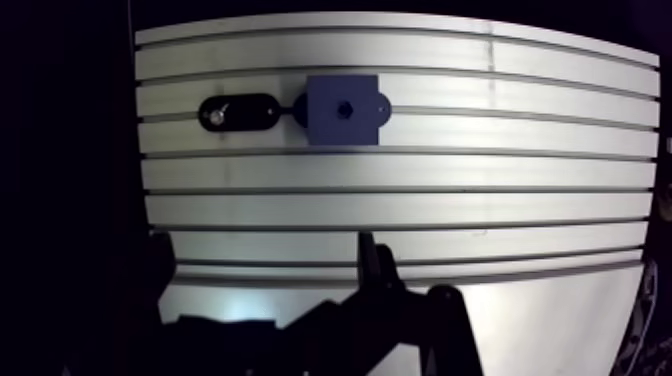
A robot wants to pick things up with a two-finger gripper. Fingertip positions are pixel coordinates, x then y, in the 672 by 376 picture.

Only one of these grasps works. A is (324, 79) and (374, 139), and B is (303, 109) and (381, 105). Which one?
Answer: B

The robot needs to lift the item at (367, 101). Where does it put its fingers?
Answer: [[302, 110], [383, 110]]

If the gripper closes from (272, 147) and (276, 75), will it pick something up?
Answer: No

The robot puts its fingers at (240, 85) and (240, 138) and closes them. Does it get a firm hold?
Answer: Yes

